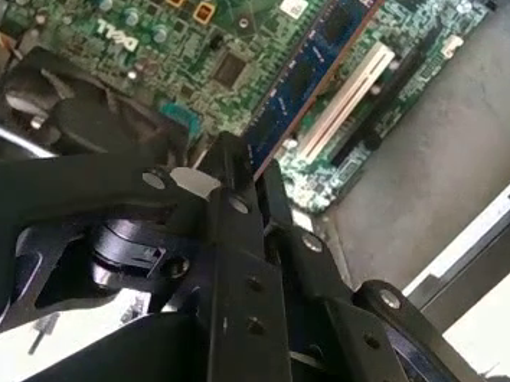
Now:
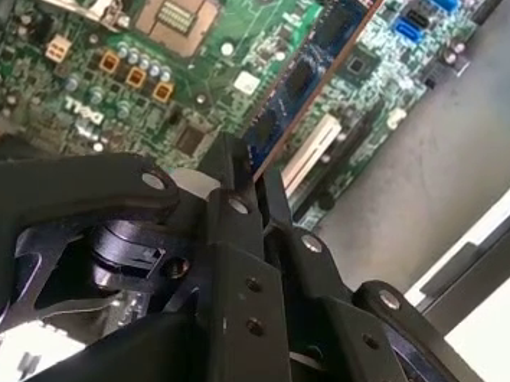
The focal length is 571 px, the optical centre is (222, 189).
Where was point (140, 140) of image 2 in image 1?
[176, 70]
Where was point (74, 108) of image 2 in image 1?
[106, 33]
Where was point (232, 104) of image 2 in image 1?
[277, 30]
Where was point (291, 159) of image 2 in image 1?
[336, 94]
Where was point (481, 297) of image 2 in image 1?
out of view
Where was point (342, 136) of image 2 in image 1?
[394, 64]
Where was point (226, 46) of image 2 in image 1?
out of view
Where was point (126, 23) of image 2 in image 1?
out of view
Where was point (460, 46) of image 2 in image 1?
out of view
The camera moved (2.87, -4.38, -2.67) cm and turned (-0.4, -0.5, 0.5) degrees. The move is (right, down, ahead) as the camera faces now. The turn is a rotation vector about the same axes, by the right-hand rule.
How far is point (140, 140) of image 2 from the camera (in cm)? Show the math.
Same point in image 1: (176, 70)
Lens distortion: small
Corrected for the turn = (176, 70) rotated by (0.4, 0.5, -0.5) degrees = (180, 66)
Shift in y = 66 - 140 = -74 px
Pixels from centre = 66 - 189 = -123 px
Depth = (focal length * move down - pixels from centre * move ahead) / shift = (571 * (-4.38) - (-123) * (-2.67)) / (-74) = (-2500.98 - 328.41) / (-74) = -2829.39 / (-74) = 38.2 cm
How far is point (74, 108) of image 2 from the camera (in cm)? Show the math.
Same point in image 1: (106, 33)
Lens distortion: small
Corrected for the turn = (106, 33) rotated by (0.4, 0.5, -0.5) degrees = (110, 30)
Shift in y = 30 - 108 = -78 px
Pixels from centre = 30 - 189 = -159 px
Depth = (focal length * move down - pixels from centre * move ahead) / shift = (571 * (-4.38) - (-159) * (-2.67)) / (-78) = (-2500.98 - 424.53) / (-78) = -2925.51 / (-78) = 37.5 cm
